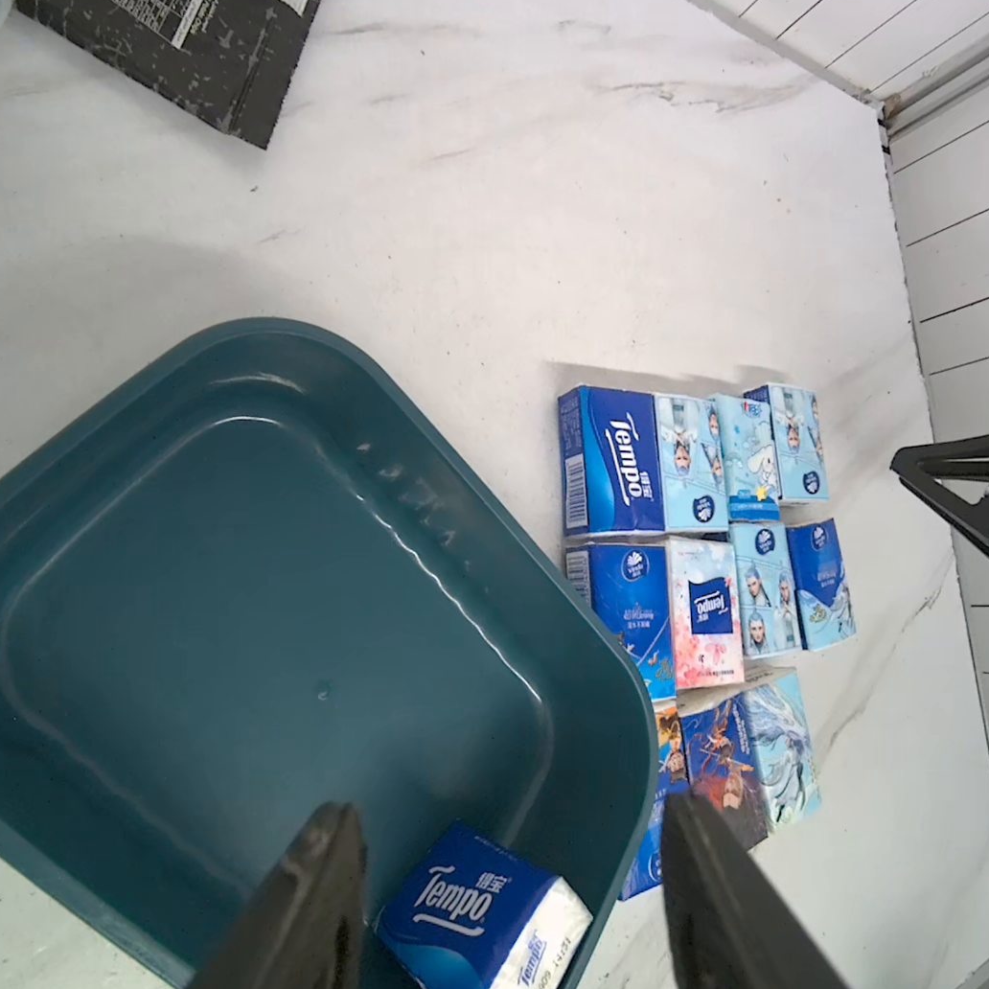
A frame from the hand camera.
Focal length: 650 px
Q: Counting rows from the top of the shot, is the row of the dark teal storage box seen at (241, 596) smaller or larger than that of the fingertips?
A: Smaller.
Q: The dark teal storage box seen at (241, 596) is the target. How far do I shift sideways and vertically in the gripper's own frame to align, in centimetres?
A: 9.9 centimetres to the left, 7.1 centimetres down.
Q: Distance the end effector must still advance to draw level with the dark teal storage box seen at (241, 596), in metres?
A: ~0.140 metres.
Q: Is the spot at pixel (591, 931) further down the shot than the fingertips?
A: Yes.
